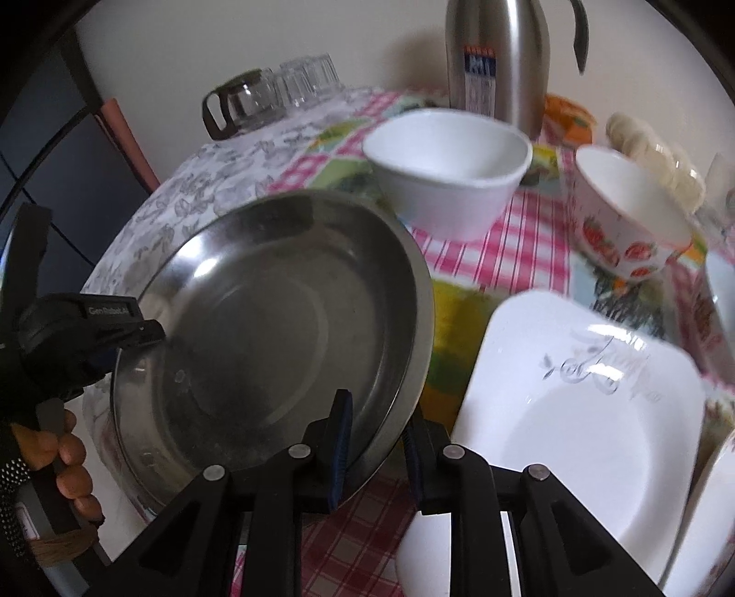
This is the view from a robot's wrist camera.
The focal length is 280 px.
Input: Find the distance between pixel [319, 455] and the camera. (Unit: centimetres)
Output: 8cm
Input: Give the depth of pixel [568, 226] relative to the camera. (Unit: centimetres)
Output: 18cm
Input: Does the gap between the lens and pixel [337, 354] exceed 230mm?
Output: no
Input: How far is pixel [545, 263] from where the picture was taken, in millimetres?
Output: 171mm
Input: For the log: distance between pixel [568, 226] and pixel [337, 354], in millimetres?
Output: 209mm
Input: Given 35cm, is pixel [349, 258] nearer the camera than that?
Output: yes
